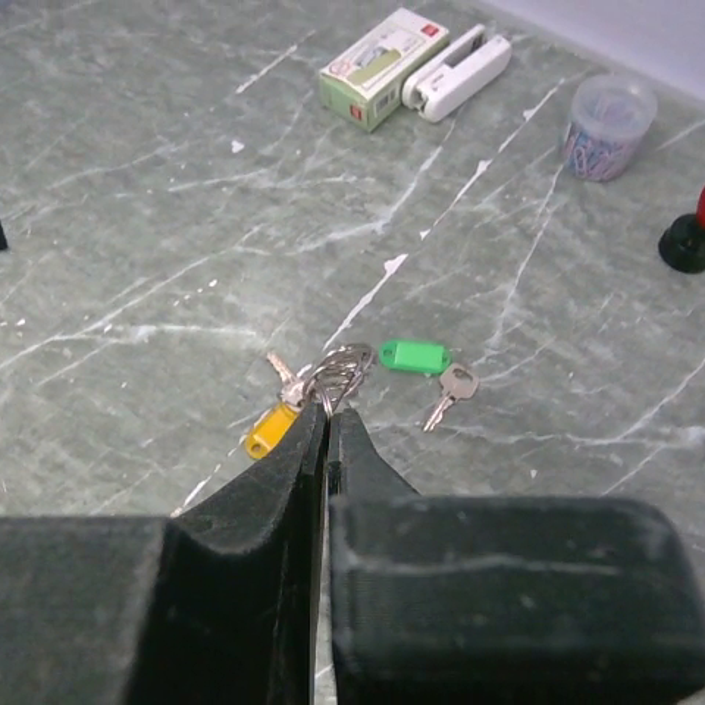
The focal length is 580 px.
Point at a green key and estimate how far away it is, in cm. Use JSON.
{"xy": [411, 356], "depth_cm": 39.8}
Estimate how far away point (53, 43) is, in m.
0.559
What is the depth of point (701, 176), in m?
0.461
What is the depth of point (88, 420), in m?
0.392
